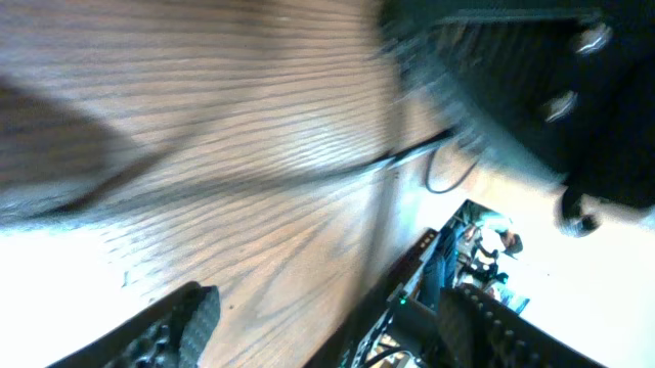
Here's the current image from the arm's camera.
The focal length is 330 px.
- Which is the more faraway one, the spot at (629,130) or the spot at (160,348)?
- The spot at (629,130).
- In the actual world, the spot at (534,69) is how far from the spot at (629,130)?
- 3.2 cm.
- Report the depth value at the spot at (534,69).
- 10.1 cm.
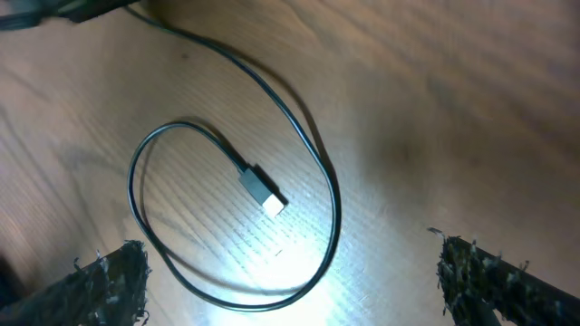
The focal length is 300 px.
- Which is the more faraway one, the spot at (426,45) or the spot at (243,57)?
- The spot at (243,57).
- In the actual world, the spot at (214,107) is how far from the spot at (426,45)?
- 15.9 cm.
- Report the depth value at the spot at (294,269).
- 20.8 cm.
